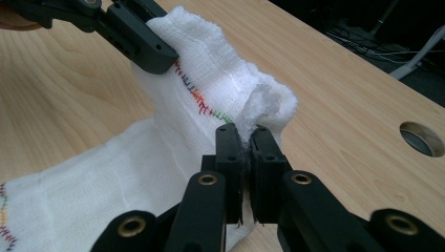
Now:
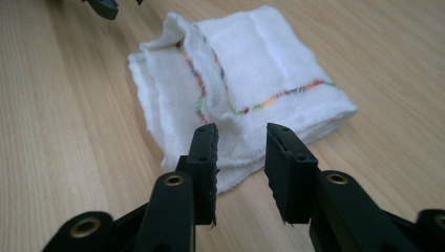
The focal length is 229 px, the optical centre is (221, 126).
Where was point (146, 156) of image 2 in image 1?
out of view
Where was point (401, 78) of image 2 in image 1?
[302, 163]
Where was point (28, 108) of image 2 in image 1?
out of view
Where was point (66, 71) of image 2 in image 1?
out of view
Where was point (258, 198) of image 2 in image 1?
out of view
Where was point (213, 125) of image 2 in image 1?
on the gripper
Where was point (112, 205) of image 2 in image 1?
out of view
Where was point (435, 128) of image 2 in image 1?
hidden
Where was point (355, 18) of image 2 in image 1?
hidden
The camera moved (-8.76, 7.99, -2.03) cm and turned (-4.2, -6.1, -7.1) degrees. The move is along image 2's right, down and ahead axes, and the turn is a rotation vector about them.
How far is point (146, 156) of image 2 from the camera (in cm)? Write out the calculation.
In image 1: out of view, so can't triangulate
Estimated depth ≈ 15.6 cm
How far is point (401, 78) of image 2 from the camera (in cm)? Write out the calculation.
In image 1: (302, 163)
Lens distortion: small
Corrected for the turn = (302, 163) rotated by (4.2, 6.1, 7.1) degrees = (325, 159)
Disparity in y = 159 − 78 = 81 px
Pixels from centre = 159 − 126 = 33 px
Depth = (focal length × move down − pixels from centre × move ahead) ÷ disparity = (229 × 7.99 − 33 × (-2.03)) ÷ 81 = (1829.71 − (-66.99)) ÷ 81 = 1896.7 ÷ 81 = 23.4 cm
